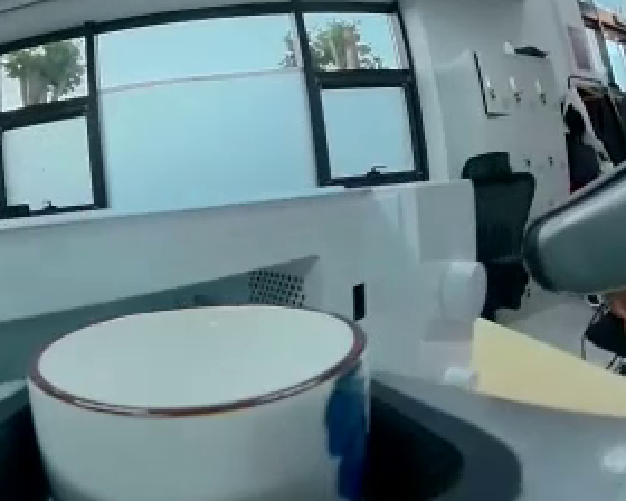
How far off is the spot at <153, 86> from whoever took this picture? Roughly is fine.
2.0 metres

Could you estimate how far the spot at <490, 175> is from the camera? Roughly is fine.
1.8 metres

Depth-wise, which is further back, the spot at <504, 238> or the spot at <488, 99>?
the spot at <488, 99>

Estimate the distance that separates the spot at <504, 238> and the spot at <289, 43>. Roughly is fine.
1.9 metres

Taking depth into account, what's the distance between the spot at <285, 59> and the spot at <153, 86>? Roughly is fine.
1.0 metres

